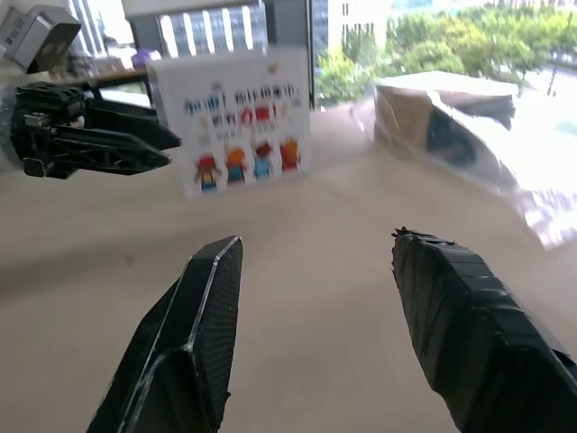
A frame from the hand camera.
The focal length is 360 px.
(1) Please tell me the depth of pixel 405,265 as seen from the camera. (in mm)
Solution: It's about 94 mm away.
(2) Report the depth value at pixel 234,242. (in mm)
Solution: 93 mm.
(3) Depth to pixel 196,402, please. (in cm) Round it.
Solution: Roughly 6 cm from the viewpoint.
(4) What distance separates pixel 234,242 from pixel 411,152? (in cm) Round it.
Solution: Estimated: 45 cm.
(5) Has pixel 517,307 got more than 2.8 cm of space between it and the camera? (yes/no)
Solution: Yes
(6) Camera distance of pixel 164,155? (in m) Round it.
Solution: Pixel 164,155 sits about 0.27 m away.
